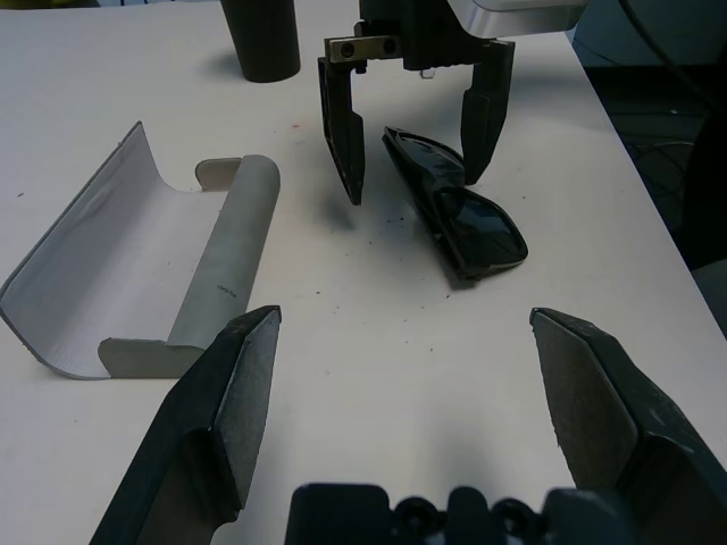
**Question:** i need the depth for the surface at (699,369)
Report lengths in inches. Round it. Just the number.
**Answer:** 7

**Question:** How far does the surface at (471,216) sit from the surface at (82,68), in inches? Round it. Just the number.
**Answer:** 20

**Question:** Which has the lower depth value, the surface at (471,216) or the surface at (392,405)?
**Answer:** surface at (392,405)

**Question:** delta depth the surface at (82,68) vs the surface at (372,475), in inches? Round it. Just the number.
**Answer:** 13

